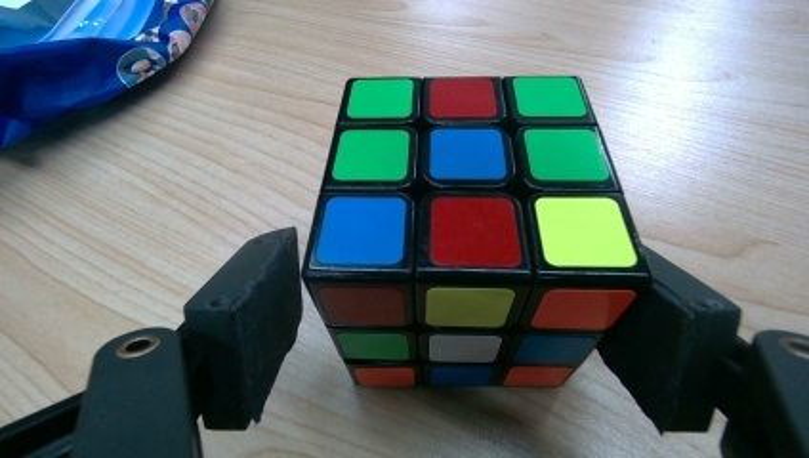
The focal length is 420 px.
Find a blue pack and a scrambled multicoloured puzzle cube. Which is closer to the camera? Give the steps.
Blue pack: at (82, 46), depth: about 16.7 cm
Scrambled multicoloured puzzle cube: at (476, 271), depth: about 6.2 cm
Compare the depths: 6.2 < 16.7
Closer to the camera: scrambled multicoloured puzzle cube
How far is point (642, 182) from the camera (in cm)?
15.1
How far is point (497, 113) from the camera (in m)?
0.082
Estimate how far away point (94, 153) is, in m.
0.174
